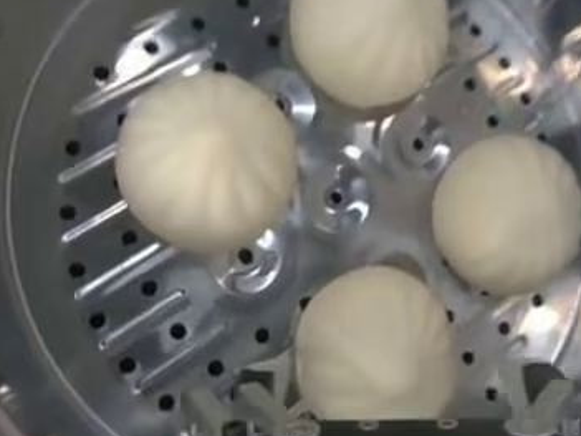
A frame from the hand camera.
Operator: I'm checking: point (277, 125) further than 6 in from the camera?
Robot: Yes
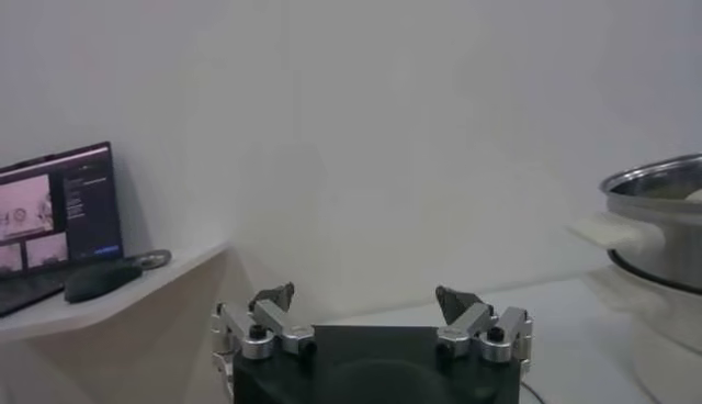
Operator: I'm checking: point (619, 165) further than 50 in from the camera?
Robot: No
